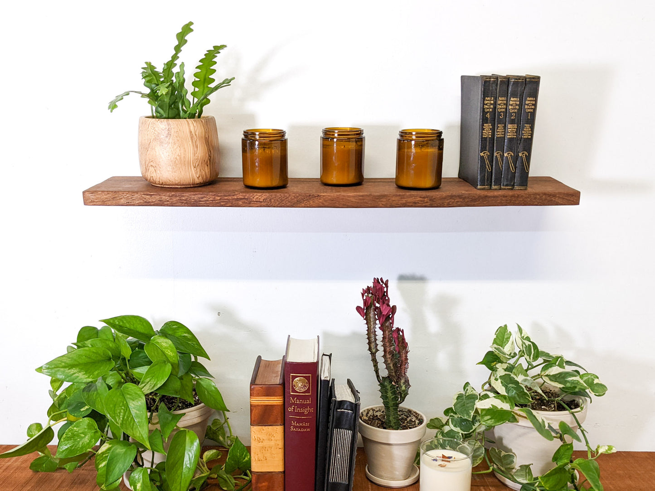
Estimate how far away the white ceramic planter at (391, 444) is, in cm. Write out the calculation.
Edge pixels: (382, 405), (382, 485)
Physical span ≈ 15.1 cm
Apparent span = 485 - 405 = 80 px
Focal length ≈ 560 px
Depth = focal length × physical span / apparent span = 560 × 15.1 / 80 = 105.7 cm
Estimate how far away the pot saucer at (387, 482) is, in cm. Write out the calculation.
Edge pixels: (366, 475), (419, 477)
Physical span ≈ 10.0 cm
Apparent span = √((419 - 366)² + (477 - 475)²) = 53 px
Depth = focal length × physical span / apparent span = 560 × 10.0 / 53 = 105.7 cm
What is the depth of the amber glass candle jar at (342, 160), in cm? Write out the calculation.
Edge pixels: (342, 127), (342, 185)
Physical span ≈ 10.4 cm
Apparent span = 185 - 127 = 58 px
Depth = focal length × physical span / apparent span = 560 × 10.4 / 58 = 100.4 cm
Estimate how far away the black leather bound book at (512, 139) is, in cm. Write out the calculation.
Edge pixels: (516, 75), (509, 189)
Physical span ≈ 19.6 cm
Apparent span = √((516 - 509)² + (189 - 75)²) = 114 px
Depth = focal length × physical span / apparent span = 560 × 19.6 / 114 = 96.3 cm
